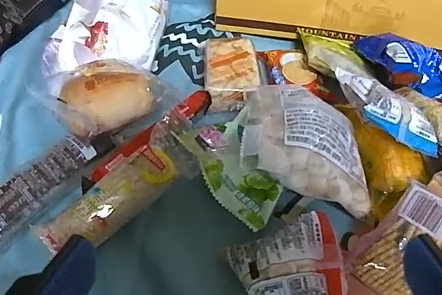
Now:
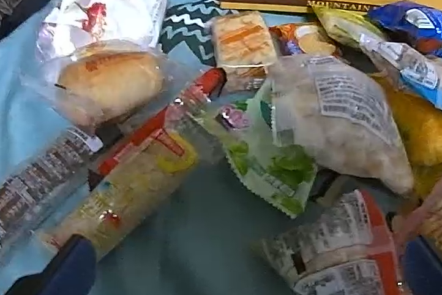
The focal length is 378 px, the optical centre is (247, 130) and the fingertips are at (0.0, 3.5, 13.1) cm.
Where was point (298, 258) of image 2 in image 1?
[253, 266]
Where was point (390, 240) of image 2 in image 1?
[340, 258]
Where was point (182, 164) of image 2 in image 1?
[162, 177]
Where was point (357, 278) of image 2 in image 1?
[303, 288]
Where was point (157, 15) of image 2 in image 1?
[155, 35]
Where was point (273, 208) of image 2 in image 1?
[239, 221]
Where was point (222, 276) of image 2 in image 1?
[191, 276]
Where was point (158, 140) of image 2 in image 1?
[143, 155]
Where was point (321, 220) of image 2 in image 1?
[277, 235]
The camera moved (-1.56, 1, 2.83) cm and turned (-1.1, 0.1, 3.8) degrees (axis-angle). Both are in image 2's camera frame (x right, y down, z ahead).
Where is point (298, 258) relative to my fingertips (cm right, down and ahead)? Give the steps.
Same point in image 1: (253, 266)
Lens distortion: small
Without the rotation = (253, 266) rotated by (1.1, -0.1, -3.8) degrees = (261, 257)
Disparity in x = 261 - 298 = -37 px
Pixels from centre = 261 - 247 = 14 px
Depth = (focal length · move right - pixels from centre · move ahead) / disparity = (378 · (-1.56) - 14 · 2.83) / (-37) = (-589.68 - 39.62) / (-37) = -629.3 / (-37) = 17.0 cm
Right of the camera ≈ 2.4 cm
Down from the camera ≈ 6.0 cm
Offset = (right, down, depth) - fingertips = (2.4, 6.0, 17.0) - (0.0, 3.5, 13.1) = (2.4, 2.5, 3.9) cm
Between the fingers? no
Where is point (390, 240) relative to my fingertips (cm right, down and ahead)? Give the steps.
Same point in image 1: (340, 258)
Lens distortion: too large to triangulate
Estimated depth ≈ 18.0 cm
Right of the camera ≈ 7.5 cm
Down from the camera ≈ 5.7 cm
Offset = (right, down, depth) - fingertips = (7.5, 5.7, 18.0) - (0.0, 3.5, 13.1) = (7.5, 2.2, 4.9) cm
Between the fingers? no
